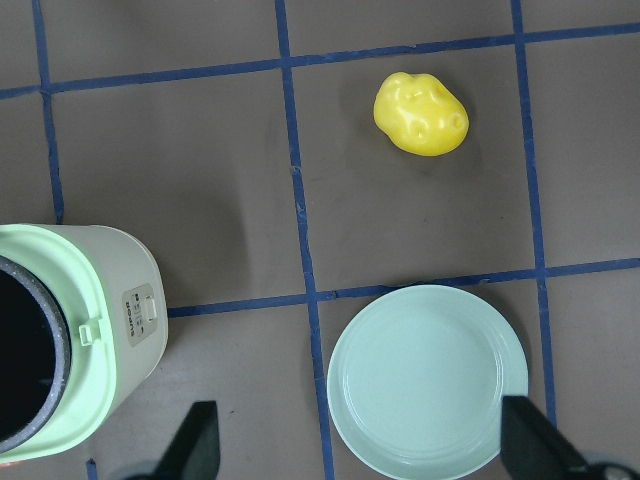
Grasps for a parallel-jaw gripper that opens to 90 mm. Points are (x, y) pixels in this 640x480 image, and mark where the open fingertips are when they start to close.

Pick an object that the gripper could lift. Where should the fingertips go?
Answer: [[386, 151], [448, 84]]

